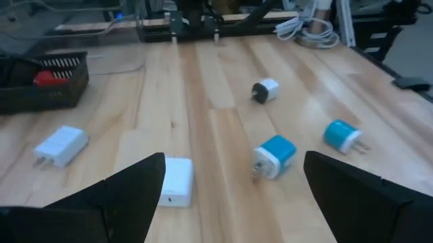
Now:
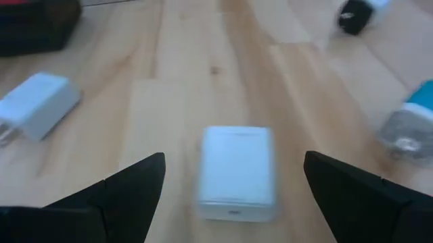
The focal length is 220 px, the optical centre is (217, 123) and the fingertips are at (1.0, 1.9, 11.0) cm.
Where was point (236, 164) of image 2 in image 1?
[173, 176]
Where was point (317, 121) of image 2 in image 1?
[226, 156]
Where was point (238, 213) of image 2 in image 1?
[172, 200]
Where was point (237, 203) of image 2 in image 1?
[171, 193]
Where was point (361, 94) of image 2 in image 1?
[254, 141]
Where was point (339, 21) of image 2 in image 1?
[252, 95]
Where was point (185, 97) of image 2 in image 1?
[154, 141]
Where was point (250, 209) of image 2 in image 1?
[177, 197]
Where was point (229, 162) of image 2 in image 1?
[170, 175]
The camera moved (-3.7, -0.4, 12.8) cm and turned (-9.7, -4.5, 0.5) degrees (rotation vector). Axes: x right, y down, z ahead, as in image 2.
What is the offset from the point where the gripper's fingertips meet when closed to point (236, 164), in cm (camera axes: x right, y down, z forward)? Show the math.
Match in image 1: (173, 176)
Lens distortion: small
With the camera's turn undone = (173, 176) rotated by (9.7, 4.5, -0.5) degrees = (192, 138)
Disparity in x = 192 - 236 = -44 px
Pixels from centre = 192 - 217 = -25 px
Depth = (focal length · move right - pixels from centre · move ahead) / disparity = (220 · (-3.7) - (-25) · 12.8) / (-44) = (-814 - (-320)) / (-44) = -494 / (-44) = 11.2 cm
Right of the camera = (x - centre x) · depth / focal length = (236 - 217) · 11.2 / 220 = 1.0 cm
Down from the camera = (y - centre y) · depth / focal length = (164 - 123) · 11.2 / 220 = 2.1 cm
From the fingertips = (right, down, depth) - fingertips = (1.0, 2.1, 11.2) - (1.0, 1.9, 11.0) = (0.0, 0.2, 0.2) cm
Is that point where the fingertips would close? yes
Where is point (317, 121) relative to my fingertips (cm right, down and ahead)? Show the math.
Match in image 1: (226, 156)
Lens distortion: small
With the camera's turn undone = (226, 156) rotated by (9.7, 4.5, -0.5) degrees = (243, 118)
Disparity in x = 243 - 317 = -74 px
Pixels from centre = 243 - 217 = 26 px
Depth = (focal length · move right - pixels from centre · move ahead) / disparity = (220 · (-3.7) - 26 · 12.8) / (-74) = (-814 - 332.8) / (-74) = -1146.8 / (-74) = 15.5 cm
Right of the camera = (x - centre x) · depth / focal length = (317 - 217) · 15.5 / 220 = 7.0 cm
Down from the camera = (y - centre y) · depth / focal length = (121 - 123) · 15.5 / 220 = -0.1 cm
From the fingertips = (right, down, depth) - fingertips = (7.0, -0.1, 15.5) - (1.0, 1.9, 11.0) = (6.0, -2.0, 4.5) cm
Is that point where the fingertips would close? no
